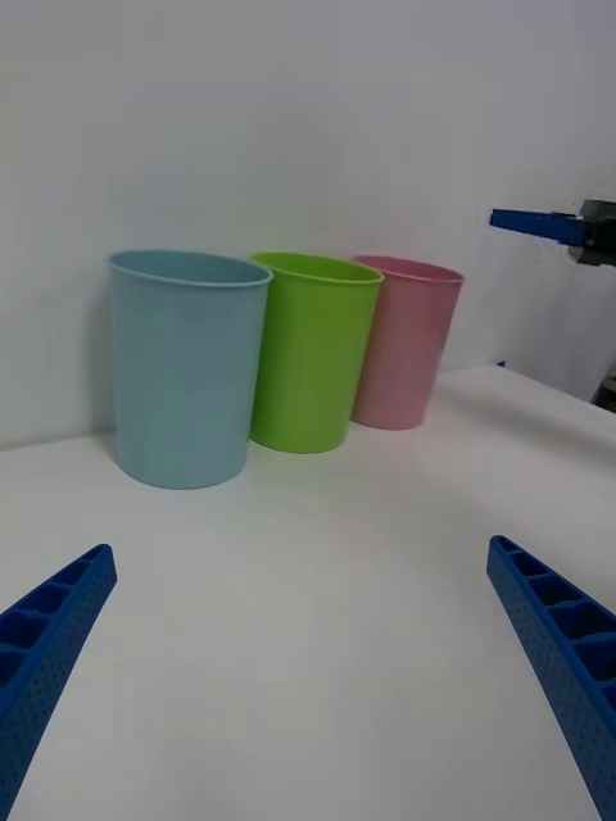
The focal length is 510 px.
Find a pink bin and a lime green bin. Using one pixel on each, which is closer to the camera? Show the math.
Pink bin: at (413, 314), depth ≈ 62.6 cm
Lime green bin: at (317, 326), depth ≈ 53.7 cm
Compare the depths: 53.7 < 62.6
Answer: lime green bin
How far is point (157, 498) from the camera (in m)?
0.50
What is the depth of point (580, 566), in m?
0.48
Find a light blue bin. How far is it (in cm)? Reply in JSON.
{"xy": [185, 349], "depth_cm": 44.6}
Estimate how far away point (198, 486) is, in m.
0.52
